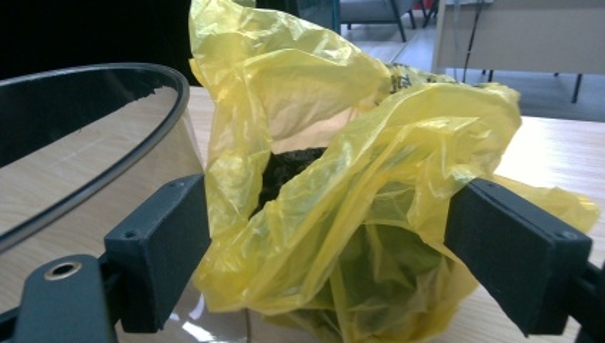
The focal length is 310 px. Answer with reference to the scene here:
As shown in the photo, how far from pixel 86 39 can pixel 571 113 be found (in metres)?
2.17

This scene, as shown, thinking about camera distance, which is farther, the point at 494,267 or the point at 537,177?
the point at 537,177

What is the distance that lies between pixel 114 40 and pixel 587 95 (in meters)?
2.33

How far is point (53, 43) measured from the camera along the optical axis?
956mm

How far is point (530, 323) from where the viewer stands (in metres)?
0.07

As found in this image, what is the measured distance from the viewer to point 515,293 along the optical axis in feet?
0.23

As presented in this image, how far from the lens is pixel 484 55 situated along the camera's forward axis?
4.269 ft

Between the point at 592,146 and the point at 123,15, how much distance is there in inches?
53.71

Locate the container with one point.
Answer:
[86,143]

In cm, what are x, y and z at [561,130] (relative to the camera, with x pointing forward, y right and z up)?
(34.6, 29.2, 4.5)

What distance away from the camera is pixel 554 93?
175.0 cm

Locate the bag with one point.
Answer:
(343, 177)

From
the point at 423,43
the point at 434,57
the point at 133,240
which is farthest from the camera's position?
the point at 423,43

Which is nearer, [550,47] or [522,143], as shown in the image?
[522,143]

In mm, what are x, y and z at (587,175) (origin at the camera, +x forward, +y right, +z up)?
(284, 263, -4)

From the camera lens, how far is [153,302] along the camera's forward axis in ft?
0.22

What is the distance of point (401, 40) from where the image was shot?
2886 mm

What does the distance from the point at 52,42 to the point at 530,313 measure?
1283 millimetres

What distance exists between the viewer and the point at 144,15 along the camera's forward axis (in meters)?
1.20
